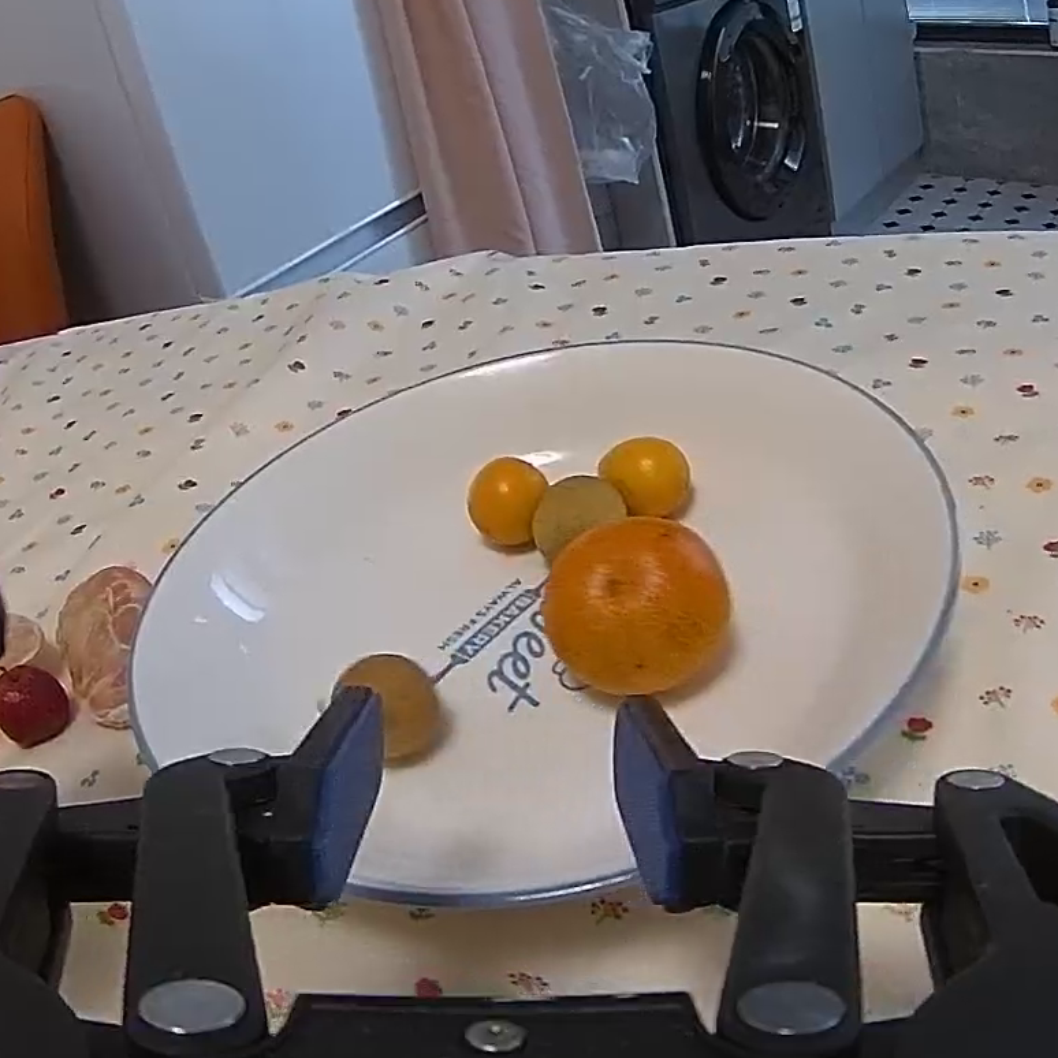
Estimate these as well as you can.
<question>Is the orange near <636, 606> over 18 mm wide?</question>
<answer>Yes.</answer>
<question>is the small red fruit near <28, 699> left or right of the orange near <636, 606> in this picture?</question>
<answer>Left.</answer>
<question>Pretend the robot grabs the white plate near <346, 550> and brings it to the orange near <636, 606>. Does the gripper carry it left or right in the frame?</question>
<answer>Right.</answer>
